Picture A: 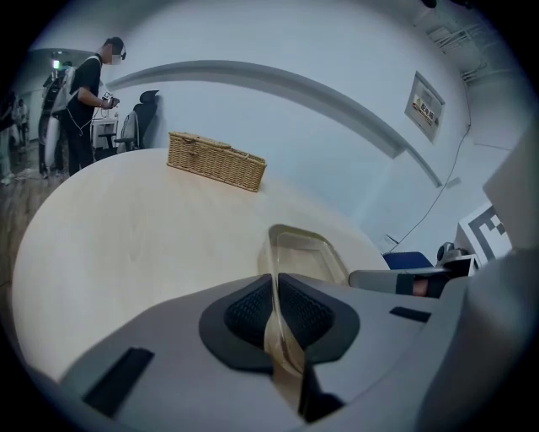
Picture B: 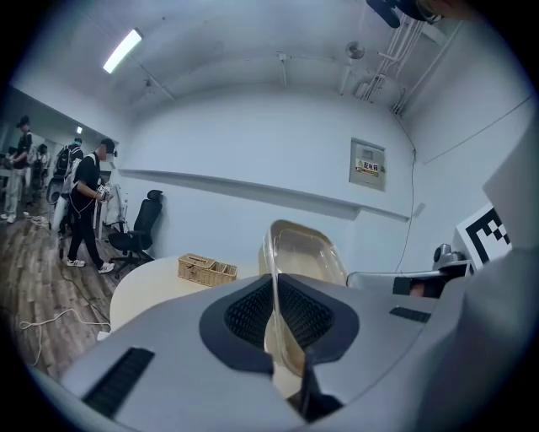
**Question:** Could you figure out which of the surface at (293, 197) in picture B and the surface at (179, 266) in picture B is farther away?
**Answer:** surface at (293, 197) in picture B

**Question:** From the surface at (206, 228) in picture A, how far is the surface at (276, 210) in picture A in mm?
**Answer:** 189

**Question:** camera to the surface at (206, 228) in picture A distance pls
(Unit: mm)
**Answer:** 183

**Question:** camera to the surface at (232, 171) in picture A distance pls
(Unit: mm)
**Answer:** 336

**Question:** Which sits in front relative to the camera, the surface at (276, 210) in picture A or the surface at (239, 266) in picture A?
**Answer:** surface at (239, 266) in picture A

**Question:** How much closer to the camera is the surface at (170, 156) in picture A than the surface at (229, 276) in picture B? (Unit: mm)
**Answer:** 258

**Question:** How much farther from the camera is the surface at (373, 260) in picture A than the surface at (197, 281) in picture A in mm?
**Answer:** 189

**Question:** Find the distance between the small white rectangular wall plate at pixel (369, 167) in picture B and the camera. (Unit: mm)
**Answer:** 1128

